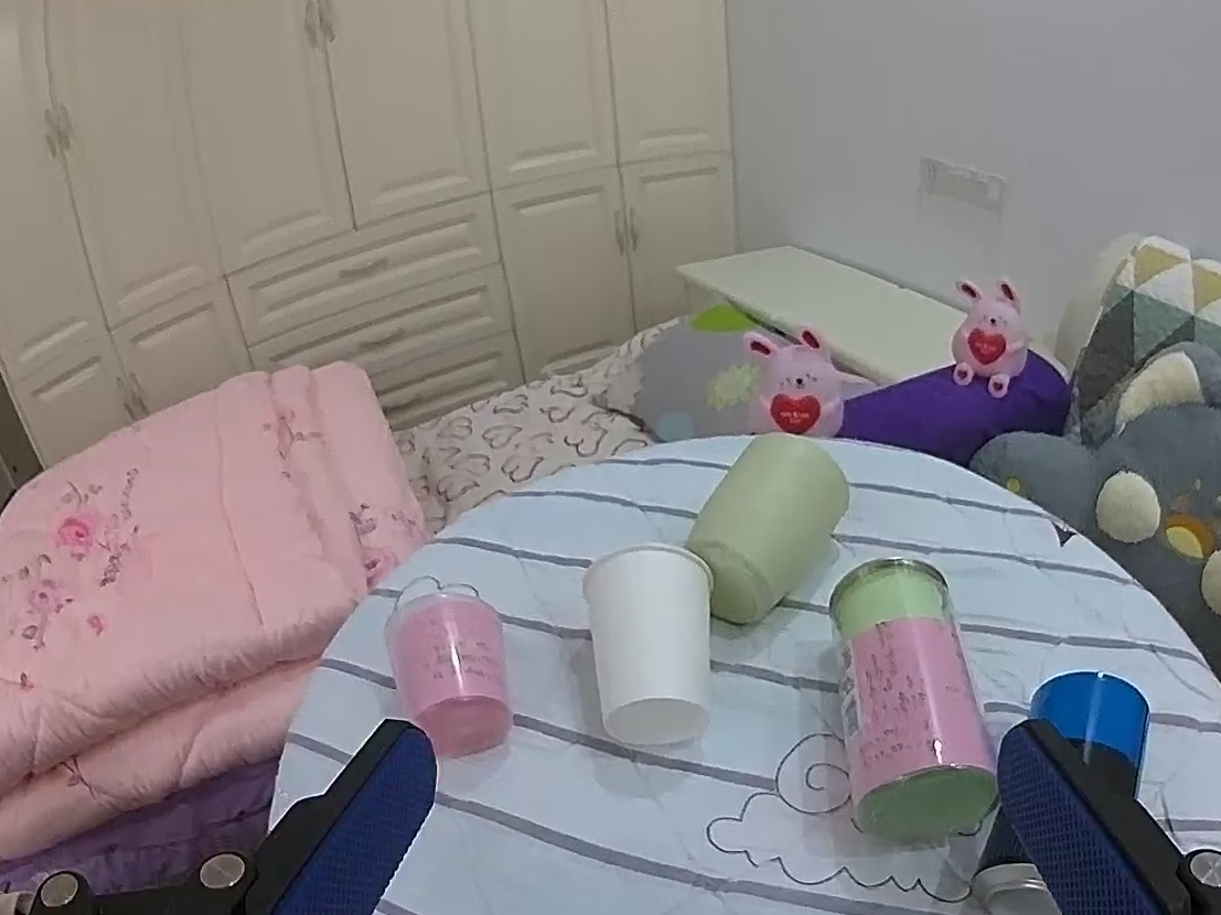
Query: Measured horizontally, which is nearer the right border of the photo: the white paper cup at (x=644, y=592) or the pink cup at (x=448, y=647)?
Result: The white paper cup
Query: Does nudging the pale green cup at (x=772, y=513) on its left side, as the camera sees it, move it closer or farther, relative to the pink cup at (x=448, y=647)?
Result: Farther
